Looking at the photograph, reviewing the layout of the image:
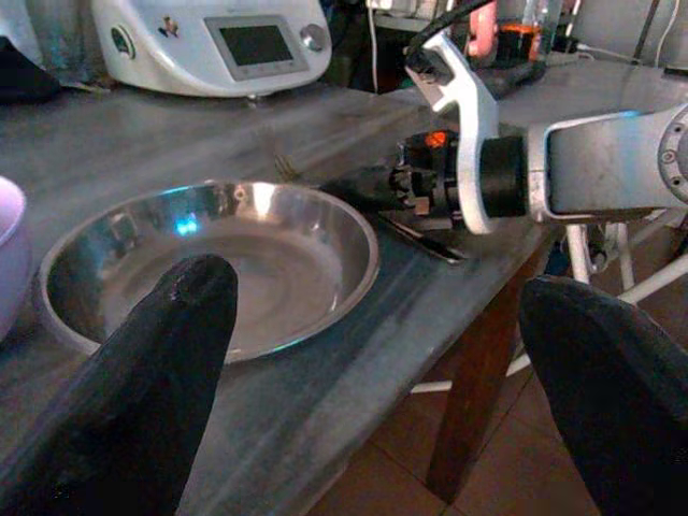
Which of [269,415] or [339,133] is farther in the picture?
[339,133]

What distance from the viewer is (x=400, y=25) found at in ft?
2.514

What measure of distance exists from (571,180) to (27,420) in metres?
0.256

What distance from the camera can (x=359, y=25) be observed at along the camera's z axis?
0.808 meters

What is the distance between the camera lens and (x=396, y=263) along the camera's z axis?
0.843 feet

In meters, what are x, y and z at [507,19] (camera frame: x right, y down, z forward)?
(0.293, -0.436, 0.803)

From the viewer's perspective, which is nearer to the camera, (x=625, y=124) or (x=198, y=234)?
(x=625, y=124)

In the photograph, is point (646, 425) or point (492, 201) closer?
point (646, 425)

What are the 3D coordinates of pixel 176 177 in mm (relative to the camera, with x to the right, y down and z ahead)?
(-141, -64, 358)

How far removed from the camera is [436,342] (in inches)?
8.27

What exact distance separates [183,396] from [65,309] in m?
0.145

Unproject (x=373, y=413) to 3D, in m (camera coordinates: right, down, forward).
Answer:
(0.010, 0.063, 0.175)

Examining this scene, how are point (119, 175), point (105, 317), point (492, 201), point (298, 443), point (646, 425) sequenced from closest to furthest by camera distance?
point (646, 425) → point (298, 443) → point (105, 317) → point (492, 201) → point (119, 175)

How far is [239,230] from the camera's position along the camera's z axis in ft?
0.895

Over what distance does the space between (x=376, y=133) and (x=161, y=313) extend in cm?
43.1

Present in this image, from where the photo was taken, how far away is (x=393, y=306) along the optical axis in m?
0.227

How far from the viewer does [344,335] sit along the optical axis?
0.209m

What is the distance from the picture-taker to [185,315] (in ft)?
0.238

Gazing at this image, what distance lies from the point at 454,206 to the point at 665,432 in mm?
194

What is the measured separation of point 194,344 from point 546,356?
0.227 ft

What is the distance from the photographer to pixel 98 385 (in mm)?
58

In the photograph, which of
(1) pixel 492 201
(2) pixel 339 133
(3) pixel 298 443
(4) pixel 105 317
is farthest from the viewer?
(2) pixel 339 133

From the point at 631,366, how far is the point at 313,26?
63.4 centimetres
